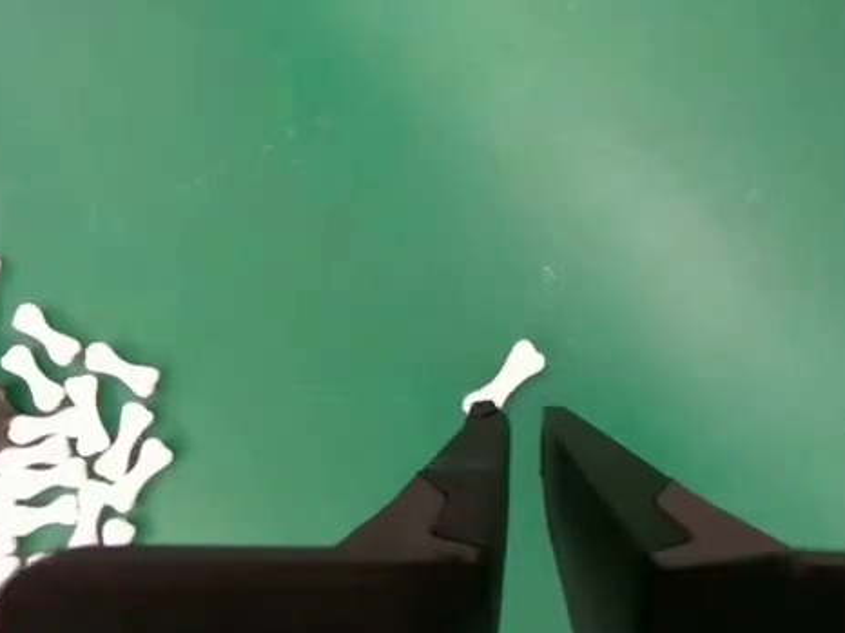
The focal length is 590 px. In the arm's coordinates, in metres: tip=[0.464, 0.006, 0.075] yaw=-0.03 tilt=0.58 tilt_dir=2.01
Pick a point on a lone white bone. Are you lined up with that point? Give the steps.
Lone white bone: at (506, 376)
Going straight down, the gripper lands at: (566, 425)
Gap right in the image: about -0.017 m
Gap up in the image: about 0.013 m
Image right, in the arm's axes = (cos(yaw), sin(yaw)) = (cos(-0.03), sin(-0.03)) = (1.000, -0.030)
Image up, in the arm's axes = (-sin(yaw), cos(yaw)) = (0.030, 1.000)
Move = gap right * image right + gap up * image up = -0.017 * (1.000, -0.030) + 0.013 * (0.030, 1.000) = (-0.017, 0.014) m
Goal = tip + move = (0.464, 0.006) + (-0.017, 0.014) = (0.447, 0.020) m
Distance to move = sqrt((-0.017)^2 + 0.014^2) = 0.022 m
Lined up (within 0.02 m)? 0.022 >= 0.02, so no
